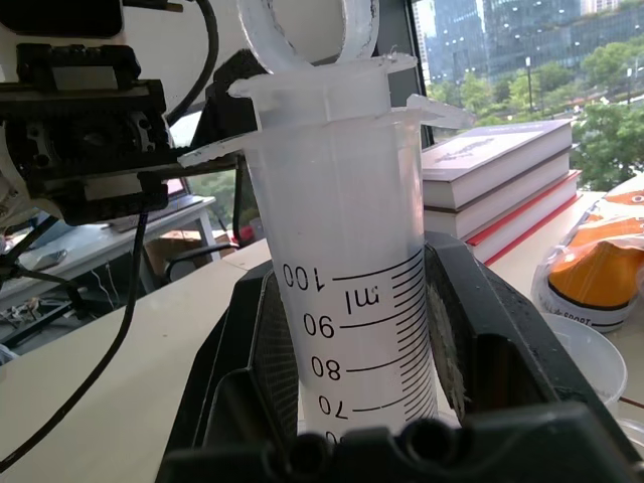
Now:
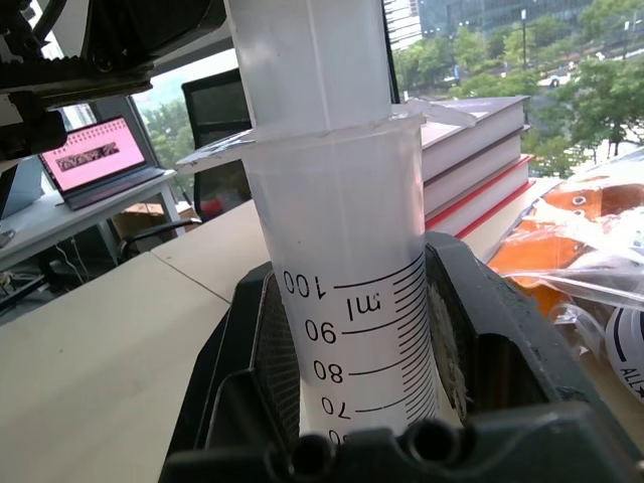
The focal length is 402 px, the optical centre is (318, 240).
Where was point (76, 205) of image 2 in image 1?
[122, 228]
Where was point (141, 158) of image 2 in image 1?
[181, 187]
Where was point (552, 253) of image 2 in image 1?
[629, 232]
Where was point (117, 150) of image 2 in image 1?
hidden
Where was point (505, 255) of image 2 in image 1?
[586, 237]
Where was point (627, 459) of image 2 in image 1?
on the gripper
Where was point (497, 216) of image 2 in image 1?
[553, 222]
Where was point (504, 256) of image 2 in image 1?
[586, 238]
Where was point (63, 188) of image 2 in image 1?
hidden
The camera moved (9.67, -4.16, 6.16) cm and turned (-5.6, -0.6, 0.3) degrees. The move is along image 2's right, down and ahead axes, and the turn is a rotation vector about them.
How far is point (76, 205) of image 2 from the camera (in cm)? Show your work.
Same point in image 1: (122, 228)
Lens distortion: small
With the camera's turn undone = (122, 228) rotated by (5.6, 0.6, -0.3) degrees = (126, 190)
Shift in x = 126 − 76 = 50 px
Pixels from centre = 126 − 318 = -192 px
Depth = (focal length × move right − pixels from centre × move ahead) / shift = (402 × 9.67 − (-192) × 6.16) / 50 = (3887.34 − (-1182.72)) / 50 = 5070.06 / 50 = 101.4 cm
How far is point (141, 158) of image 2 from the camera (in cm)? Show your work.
Same point in image 1: (181, 187)
Lens distortion: small
With the camera's turn undone = (181, 187) rotated by (5.6, 0.6, -0.3) degrees = (183, 147)
Shift in x = 183 − 141 = 42 px
Pixels from centre = 183 − 318 = -135 px
Depth = (focal length × move right − pixels from centre × move ahead) / shift = (402 × 9.67 − (-135) × 6.16) / 42 = (3887.34 − (-831.6)) / 42 = 4718.94 / 42 = 112.4 cm
